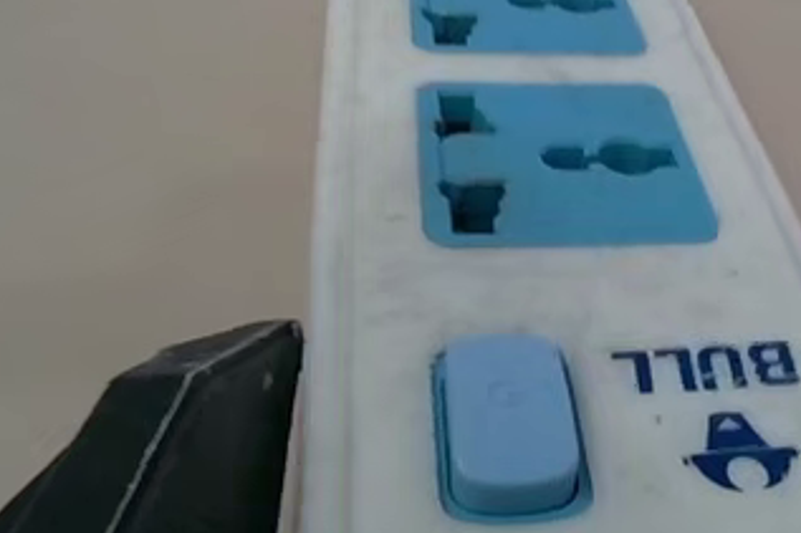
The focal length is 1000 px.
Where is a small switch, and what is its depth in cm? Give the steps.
Location: (501, 428)
Endpoints: (435, 432), (576, 422)
Apparent size = √((576 - 435)² + (432 - 422)²) = 141 px
True size ≈ 1.3 cm
Distance from the camera = focal length × true size / apparent size = 1000 × 1.3 / 141 = 9.2 cm
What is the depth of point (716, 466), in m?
0.091
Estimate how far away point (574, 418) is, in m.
0.094
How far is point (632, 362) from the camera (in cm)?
10.0
